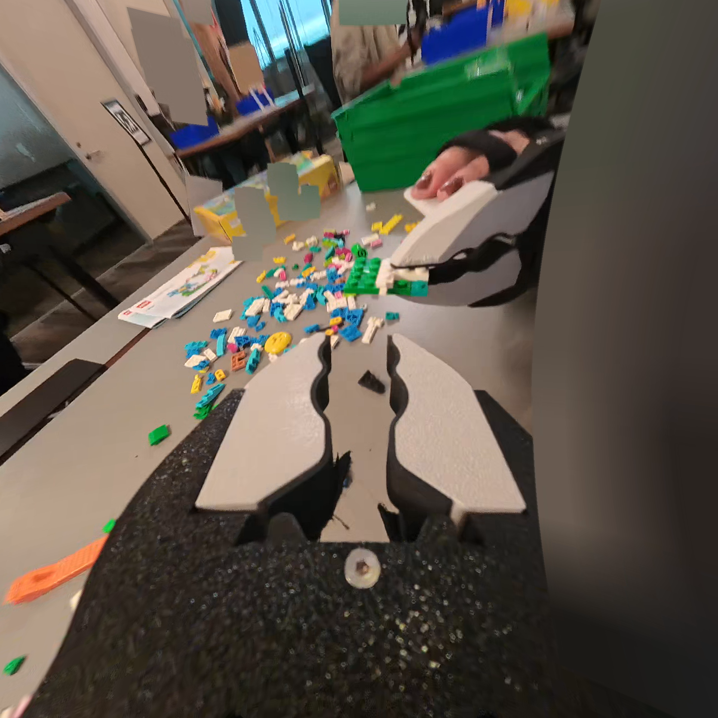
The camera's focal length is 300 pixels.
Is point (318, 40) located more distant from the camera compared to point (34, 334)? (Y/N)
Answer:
N.
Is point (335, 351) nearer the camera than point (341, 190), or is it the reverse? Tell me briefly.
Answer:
Point (335, 351) is nearer the lens.
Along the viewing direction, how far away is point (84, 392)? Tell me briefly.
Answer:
About 0.39 metres.
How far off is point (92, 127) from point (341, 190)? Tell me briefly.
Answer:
About 4.16 metres, straight-line.
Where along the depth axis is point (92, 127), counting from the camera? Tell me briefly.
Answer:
That's 3.09 metres.
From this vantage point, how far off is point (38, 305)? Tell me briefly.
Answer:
2.94 metres from the camera.
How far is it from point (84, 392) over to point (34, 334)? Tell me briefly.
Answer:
Close to 3.43 metres.
